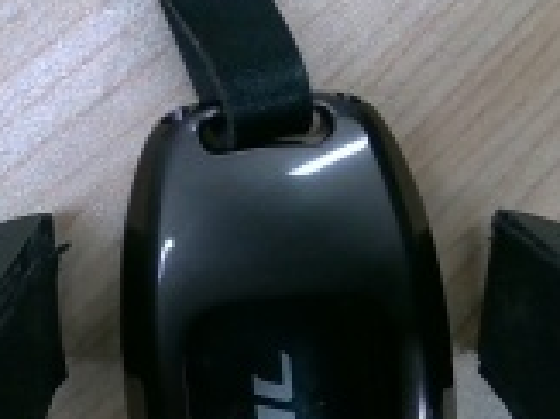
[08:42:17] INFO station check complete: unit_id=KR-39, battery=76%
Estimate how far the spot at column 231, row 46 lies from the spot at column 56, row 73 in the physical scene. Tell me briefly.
Approximately 0.029 m.
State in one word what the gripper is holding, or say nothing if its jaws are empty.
Nothing
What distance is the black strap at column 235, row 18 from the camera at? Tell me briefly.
Around 0.090 m.
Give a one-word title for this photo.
Fob
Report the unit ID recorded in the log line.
KR-39
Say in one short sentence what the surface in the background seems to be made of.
It seems to be made of light wood or a wood-look laminate.
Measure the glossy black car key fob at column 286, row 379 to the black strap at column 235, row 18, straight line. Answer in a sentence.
I get 0.044 m.
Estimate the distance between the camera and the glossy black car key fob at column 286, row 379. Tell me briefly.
About 0.090 m.
